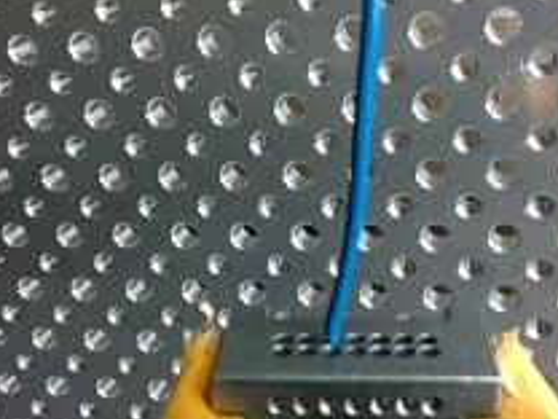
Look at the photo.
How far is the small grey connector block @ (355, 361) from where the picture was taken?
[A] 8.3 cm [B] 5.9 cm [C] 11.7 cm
C
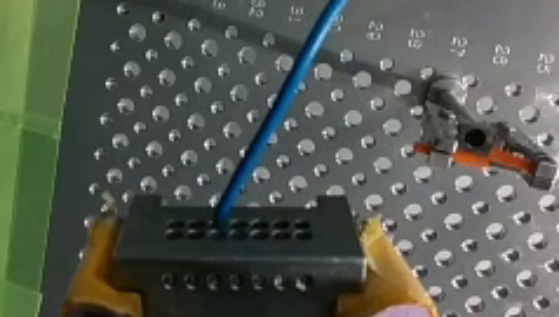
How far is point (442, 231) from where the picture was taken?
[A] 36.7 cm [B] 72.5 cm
A
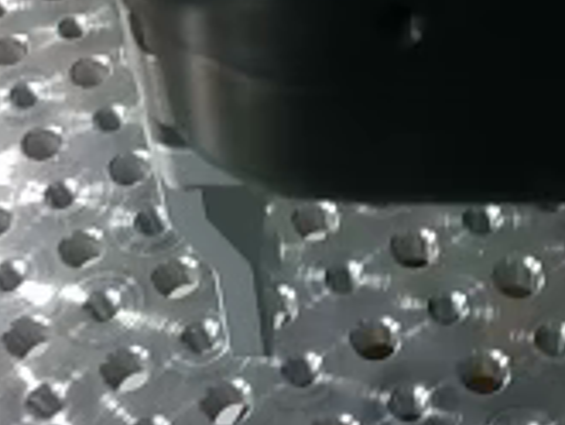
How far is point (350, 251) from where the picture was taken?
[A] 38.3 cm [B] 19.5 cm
B
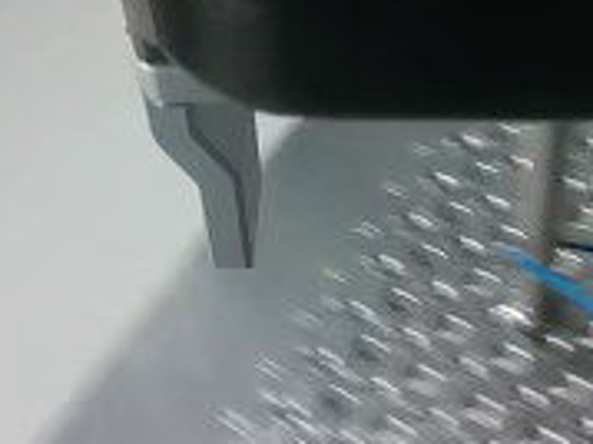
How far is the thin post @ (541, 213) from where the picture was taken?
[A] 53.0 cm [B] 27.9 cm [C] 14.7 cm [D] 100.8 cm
B
